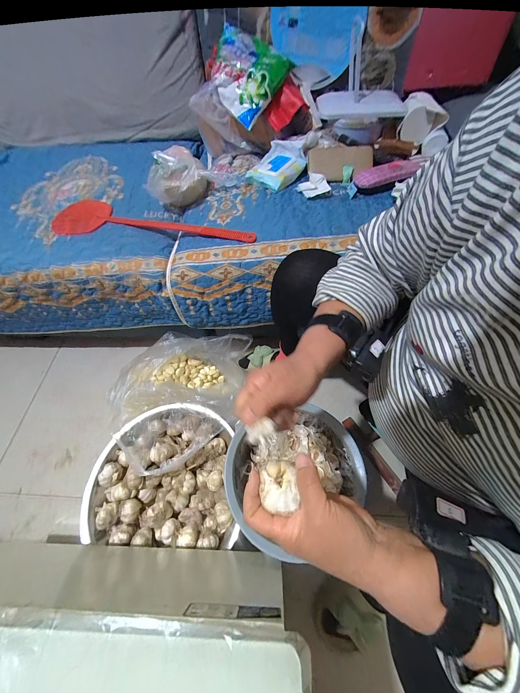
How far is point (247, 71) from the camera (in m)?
0.491
